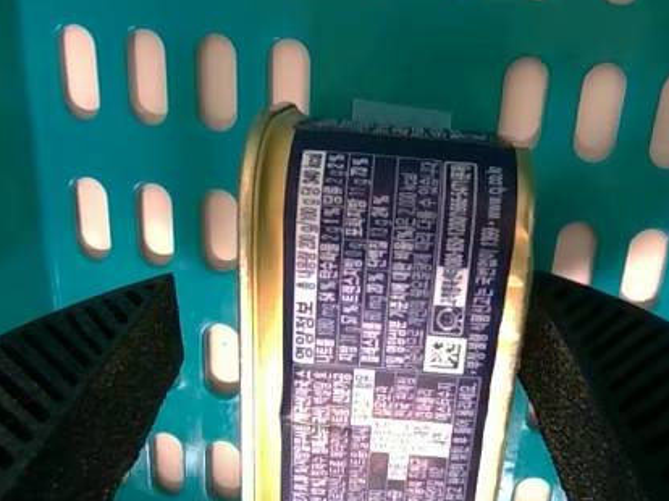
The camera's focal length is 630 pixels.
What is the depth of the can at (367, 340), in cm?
11.8
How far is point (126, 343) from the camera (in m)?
0.112
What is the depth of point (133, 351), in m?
0.114
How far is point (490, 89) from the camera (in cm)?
15.3
